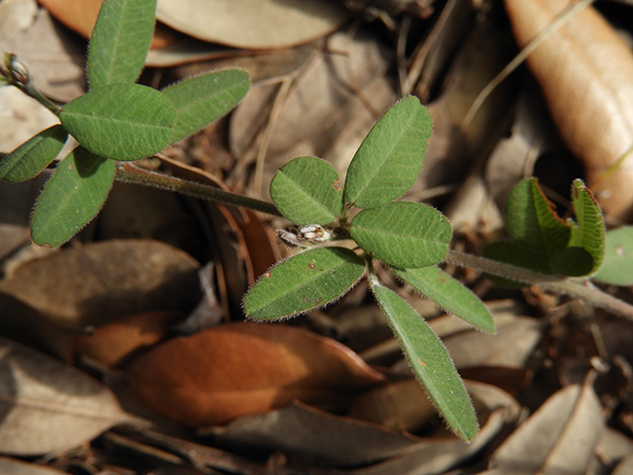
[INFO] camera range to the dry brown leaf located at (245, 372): 4.1 inches
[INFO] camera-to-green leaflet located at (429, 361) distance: 3.0 inches
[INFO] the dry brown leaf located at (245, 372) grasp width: 0.5 inches
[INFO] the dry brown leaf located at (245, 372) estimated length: 1.5 inches
